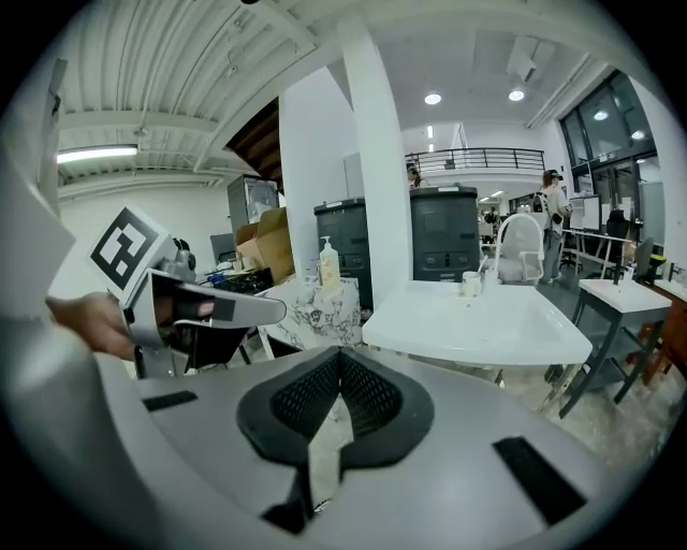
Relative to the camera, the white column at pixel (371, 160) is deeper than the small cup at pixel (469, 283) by 6.2 in.
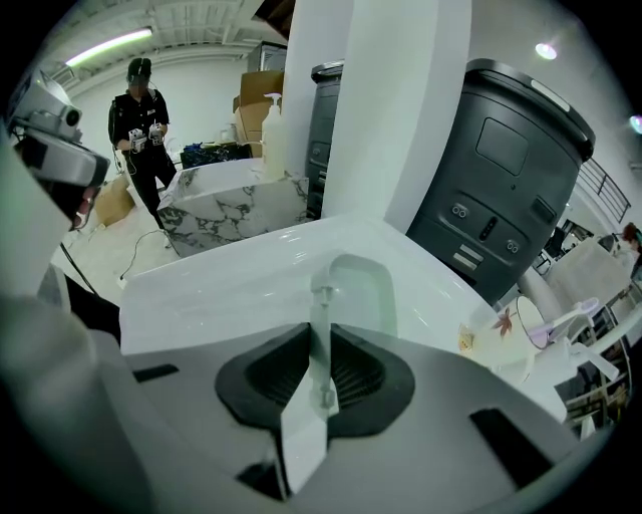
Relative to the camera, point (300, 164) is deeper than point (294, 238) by 32.0 in.
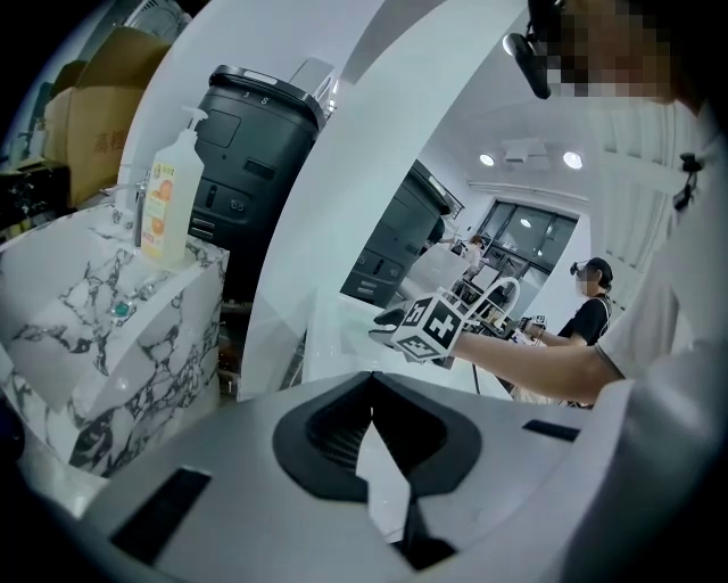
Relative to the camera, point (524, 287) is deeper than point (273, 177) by 136.6 in.
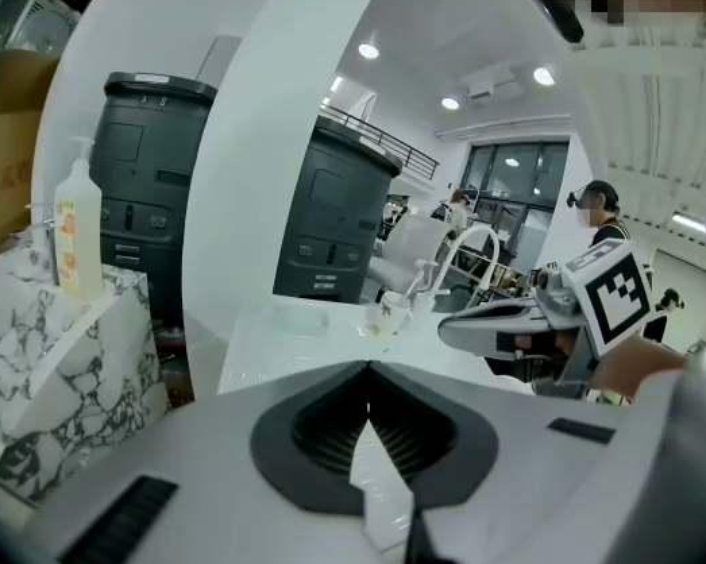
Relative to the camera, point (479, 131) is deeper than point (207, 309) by 164.7 in.
